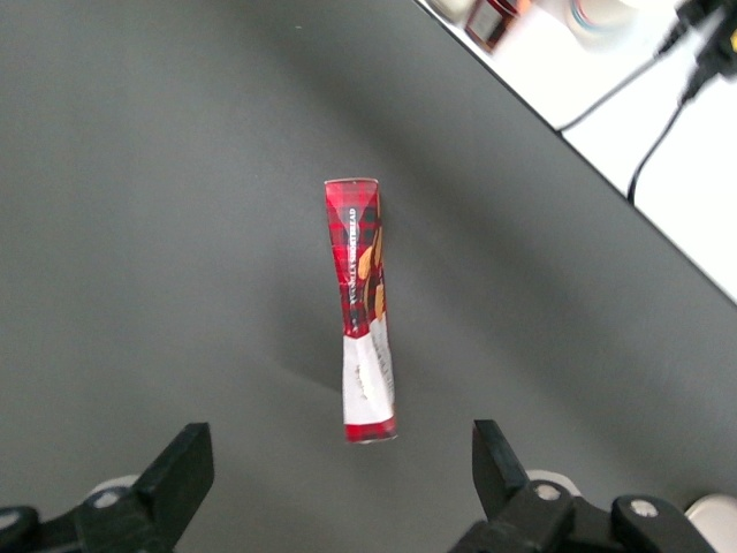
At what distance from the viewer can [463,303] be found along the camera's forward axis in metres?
0.456

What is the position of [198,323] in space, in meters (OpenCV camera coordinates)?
(-0.176, 0.041, 0.452)

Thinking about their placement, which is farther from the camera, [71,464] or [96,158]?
[71,464]

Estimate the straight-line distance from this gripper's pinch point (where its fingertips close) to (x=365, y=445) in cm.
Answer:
32.7

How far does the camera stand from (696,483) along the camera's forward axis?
0.481 meters

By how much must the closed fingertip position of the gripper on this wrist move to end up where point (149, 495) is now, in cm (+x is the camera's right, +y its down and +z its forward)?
(-4.4, 0.1, -5.2)

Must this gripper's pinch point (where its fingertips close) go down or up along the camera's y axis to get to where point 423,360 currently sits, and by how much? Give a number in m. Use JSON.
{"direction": "down", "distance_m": 0.027}

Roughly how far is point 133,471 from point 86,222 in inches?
10.28

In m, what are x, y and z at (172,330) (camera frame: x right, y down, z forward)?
(-0.203, 0.048, 0.452)

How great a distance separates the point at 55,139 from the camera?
0.432 metres

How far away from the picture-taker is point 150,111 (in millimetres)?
431

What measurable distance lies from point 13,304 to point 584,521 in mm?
537

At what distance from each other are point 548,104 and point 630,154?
3.91 inches

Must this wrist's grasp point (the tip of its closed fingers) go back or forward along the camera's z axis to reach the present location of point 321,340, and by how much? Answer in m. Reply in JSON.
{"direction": "forward", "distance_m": 0.293}

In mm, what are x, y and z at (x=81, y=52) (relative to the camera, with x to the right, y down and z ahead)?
(-279, -220, 426)

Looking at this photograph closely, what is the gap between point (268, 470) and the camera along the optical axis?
46.8cm

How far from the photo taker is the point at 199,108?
1.418ft

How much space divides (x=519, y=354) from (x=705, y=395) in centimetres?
20.7

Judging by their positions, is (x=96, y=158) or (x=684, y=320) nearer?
(x=96, y=158)

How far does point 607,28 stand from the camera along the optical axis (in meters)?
0.436

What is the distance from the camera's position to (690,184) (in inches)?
17.91

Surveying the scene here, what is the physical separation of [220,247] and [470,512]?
38.3 cm

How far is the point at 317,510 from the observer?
0.474 meters

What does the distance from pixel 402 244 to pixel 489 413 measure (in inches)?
7.83
